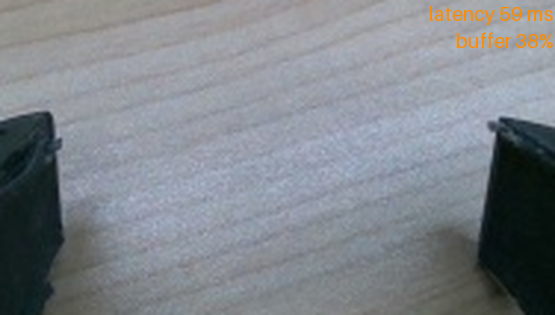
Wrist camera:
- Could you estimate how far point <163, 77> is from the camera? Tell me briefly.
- About 124 millimetres from the camera.
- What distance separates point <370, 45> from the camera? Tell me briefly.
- Estimated at 132 millimetres.
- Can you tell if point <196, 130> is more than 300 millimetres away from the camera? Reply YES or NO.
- NO.
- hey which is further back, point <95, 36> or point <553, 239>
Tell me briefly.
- Farther: point <95, 36>
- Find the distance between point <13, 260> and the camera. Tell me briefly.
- Maybe 74 millimetres.
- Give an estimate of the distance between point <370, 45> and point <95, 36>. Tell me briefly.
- Around 56 millimetres.
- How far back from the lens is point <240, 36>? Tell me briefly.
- About 130 millimetres from the camera.
